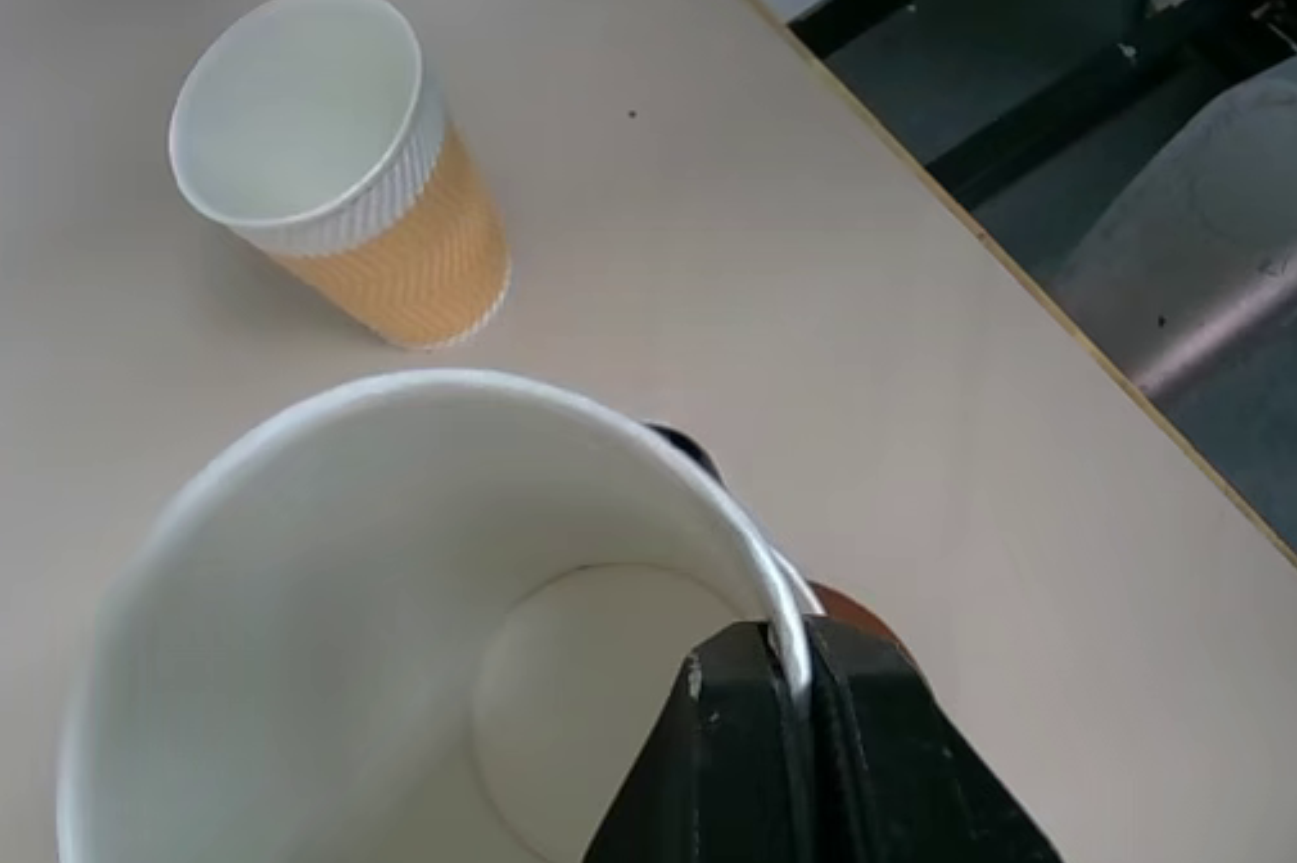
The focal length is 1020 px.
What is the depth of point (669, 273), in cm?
32.0
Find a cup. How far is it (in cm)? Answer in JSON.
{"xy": [353, 219], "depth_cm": 26.1}
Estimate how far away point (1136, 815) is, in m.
0.258
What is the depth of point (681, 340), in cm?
31.5
